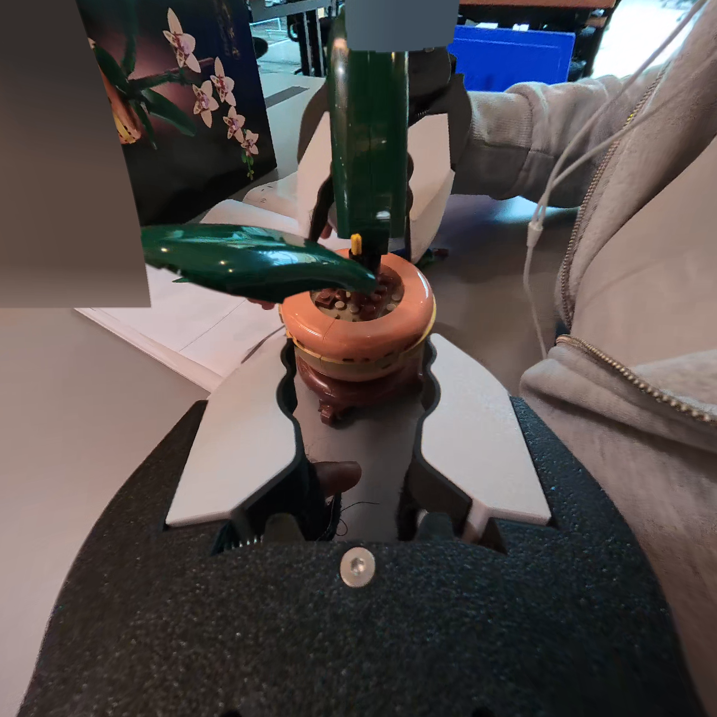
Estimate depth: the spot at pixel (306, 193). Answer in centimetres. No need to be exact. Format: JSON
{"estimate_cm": 18}

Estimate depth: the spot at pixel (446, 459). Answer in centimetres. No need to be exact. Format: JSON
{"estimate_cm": 7}

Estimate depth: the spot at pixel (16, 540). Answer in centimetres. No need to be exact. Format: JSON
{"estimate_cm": 15}

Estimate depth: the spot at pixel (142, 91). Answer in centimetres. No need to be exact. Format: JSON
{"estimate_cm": 25}

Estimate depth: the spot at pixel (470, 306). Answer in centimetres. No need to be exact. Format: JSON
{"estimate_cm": 25}

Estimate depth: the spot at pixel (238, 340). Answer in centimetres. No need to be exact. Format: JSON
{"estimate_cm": 23}

